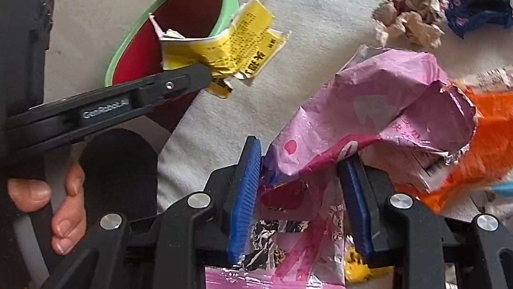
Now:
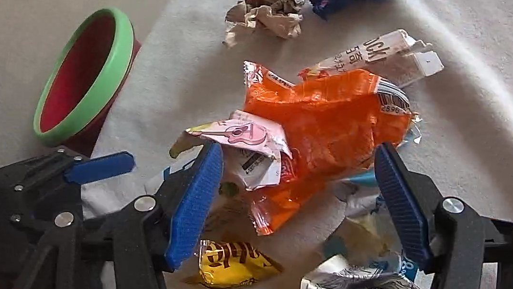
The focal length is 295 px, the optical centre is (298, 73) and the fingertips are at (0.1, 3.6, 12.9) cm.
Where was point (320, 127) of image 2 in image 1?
[475, 139]
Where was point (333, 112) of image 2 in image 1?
[487, 128]
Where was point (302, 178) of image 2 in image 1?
[452, 184]
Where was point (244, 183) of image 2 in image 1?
[426, 184]
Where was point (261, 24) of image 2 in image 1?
[407, 29]
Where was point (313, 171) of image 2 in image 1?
[463, 179]
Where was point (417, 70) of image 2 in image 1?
out of view
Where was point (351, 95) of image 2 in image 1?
[507, 114]
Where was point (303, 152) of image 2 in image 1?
[460, 160]
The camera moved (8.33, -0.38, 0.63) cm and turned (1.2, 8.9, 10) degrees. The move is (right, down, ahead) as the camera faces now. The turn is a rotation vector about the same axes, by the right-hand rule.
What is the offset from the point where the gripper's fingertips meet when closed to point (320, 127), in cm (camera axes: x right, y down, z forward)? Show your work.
In image 1: (475, 139)
Lens distortion: too large to triangulate
Estimated depth ≈ 16.9 cm
Right of the camera = (x - centre x) × depth / focal length = (320 - 298) × 16.9 / 295 = 1.3 cm
Down from the camera = (y - centre y) × depth / focal length = (127 - 73) × 16.9 / 295 = 3.1 cm
From the fingertips = (right, down, depth) - fingertips = (1.3, 3.1, 16.9) - (0.1, 3.6, 12.9) = (1.2, -0.5, 4.0) cm
Between the fingers? no
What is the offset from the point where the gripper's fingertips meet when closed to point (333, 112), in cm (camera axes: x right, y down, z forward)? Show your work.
In image 1: (487, 128)
Lens distortion: too large to triangulate
Estimated depth ≈ 16.9 cm
Right of the camera = (x - centre x) × depth / focal length = (333 - 298) × 16.9 / 295 = 2.0 cm
Down from the camera = (y - centre y) × depth / focal length = (112 - 73) × 16.9 / 295 = 2.2 cm
From the fingertips = (right, down, depth) - fingertips = (2.0, 2.2, 16.9) - (0.1, 3.6, 12.9) = (1.9, -1.4, 4.0) cm
Between the fingers? no
